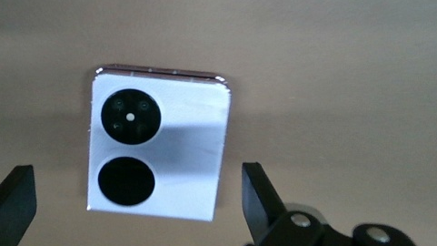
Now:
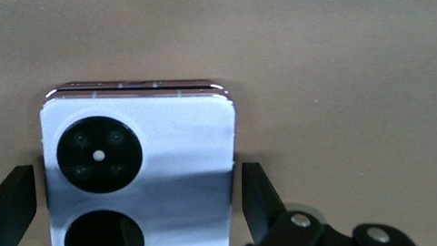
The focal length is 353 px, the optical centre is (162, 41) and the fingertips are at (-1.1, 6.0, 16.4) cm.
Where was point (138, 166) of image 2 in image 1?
[157, 128]
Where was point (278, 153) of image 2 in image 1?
[260, 134]
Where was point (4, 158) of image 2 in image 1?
[59, 114]
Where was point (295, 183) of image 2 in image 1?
[270, 158]
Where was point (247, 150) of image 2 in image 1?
[236, 128]
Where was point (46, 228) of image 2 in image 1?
[85, 165]
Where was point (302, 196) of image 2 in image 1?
[275, 168]
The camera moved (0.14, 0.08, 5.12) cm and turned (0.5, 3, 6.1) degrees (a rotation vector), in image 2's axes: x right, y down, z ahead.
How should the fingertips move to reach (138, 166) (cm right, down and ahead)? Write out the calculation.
Same point in image 1: (157, 128)
Lens distortion: small
Without the rotation = (157, 128) rotated by (-0.5, -3, -6.1) degrees = (148, 132)
Parallax in y = 132 - 166 = -34 px
Pixels from centre = 132 - 41 = 91 px
Depth = (focal length × move down - pixels from centre × move ahead) / parallax = (353 × 0.08 - 91 × 5.12) / (-34) = (28.24 - 465.92) / (-34) = -437.68 / (-34) = 12.9 cm
Right of the camera = (x - centre x) × depth / focal length = (138 - 162) × 12.9 / 353 = -0.9 cm
Down from the camera = (y - centre y) × depth / focal length = (166 - 41) × 12.9 / 353 = 4.6 cm
Offset = (right, down, depth) - fingertips = (-0.9, 4.6, 12.9) - (-1.1, 6.0, 16.4) = (0.2, -1.4, -3.5) cm
Between the fingers? maybe
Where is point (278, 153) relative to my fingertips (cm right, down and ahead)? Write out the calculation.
Same point in image 1: (260, 134)
Lens distortion: small
Without the rotation = (260, 134) rotated by (-0.5, -3, -6.1) degrees = (250, 126)
Parallax in x = 250 - 278 = -28 px
Pixels from centre = 250 - 162 = 88 px
Depth = (focal length × move right - pixels from centre × move ahead) / parallax = (353 × 0.14 - 88 × 5.12) / (-28) = (49.42 - 450.56) / (-28) = -401.14 / (-28) = 14.3 cm
Right of the camera = (x - centre x) × depth / focal length = (278 - 162) × 14.3 / 353 = 4.7 cm
Down from the camera = (y - centre y) × depth / focal length = (153 - 41) × 14.3 / 353 = 4.5 cm
Offset = (right, down, depth) - fingertips = (4.7, 4.5, 14.3) - (-1.1, 6.0, 16.4) = (5.8, -1.5, -2.1) cm
Between the fingers? no
